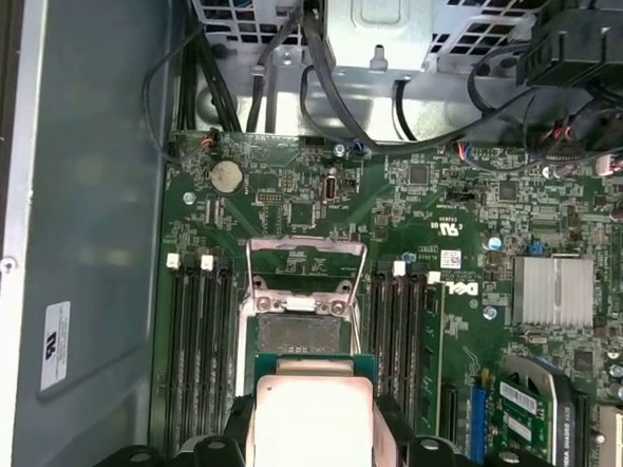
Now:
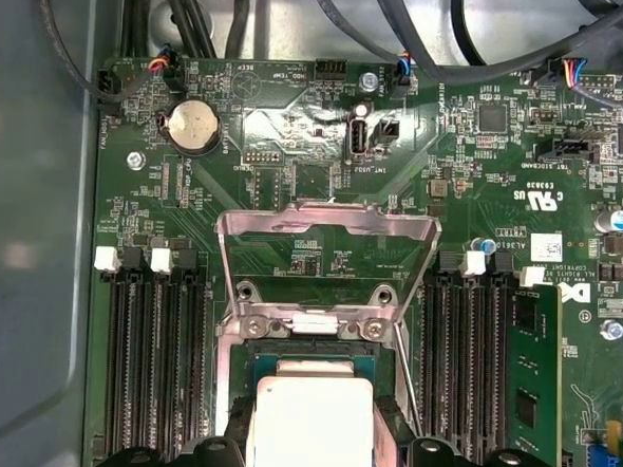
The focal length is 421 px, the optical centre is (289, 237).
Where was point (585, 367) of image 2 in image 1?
[472, 336]
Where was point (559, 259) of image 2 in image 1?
[458, 267]
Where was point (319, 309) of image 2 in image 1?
[303, 294]
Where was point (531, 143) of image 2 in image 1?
[443, 191]
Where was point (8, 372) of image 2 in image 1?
[125, 324]
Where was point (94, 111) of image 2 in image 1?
[163, 165]
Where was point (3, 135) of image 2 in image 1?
[127, 192]
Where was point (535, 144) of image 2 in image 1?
[446, 192]
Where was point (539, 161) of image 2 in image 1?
[447, 203]
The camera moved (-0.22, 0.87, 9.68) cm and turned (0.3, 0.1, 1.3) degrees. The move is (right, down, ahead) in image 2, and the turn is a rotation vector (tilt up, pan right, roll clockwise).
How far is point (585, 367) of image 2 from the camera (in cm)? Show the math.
Same point in image 1: (472, 336)
Lens distortion: small
With the camera's turn undone = (472, 336) rotated by (-0.3, -0.1, -1.3) degrees = (474, 334)
Shift in x = 474 - 585 = -111 px
Pixels from centre = 474 - 289 = 185 px
Depth = (focal length · move right - pixels from centre · move ahead) / shift = (421 · (-0.22) - 185 · 9.68) / (-111) = (-92.62 - 1790.8) / (-111) = -1883.42 / (-111) = 17.0 cm
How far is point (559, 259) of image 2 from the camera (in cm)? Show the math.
Same point in image 1: (458, 267)
Lens distortion: small
With the camera's turn undone = (458, 267) rotated by (-0.3, -0.1, -1.3) degrees = (458, 265)
Shift in x = 458 - 559 = -101 px
Pixels from centre = 458 - 289 = 169 px
Depth = (focal length · move right - pixels from centre · move ahead) / shift = (421 · (-0.22) - 169 · 9.68) / (-101) = (-92.62 - 1635.92) / (-101) = -1728.54 / (-101) = 17.1 cm
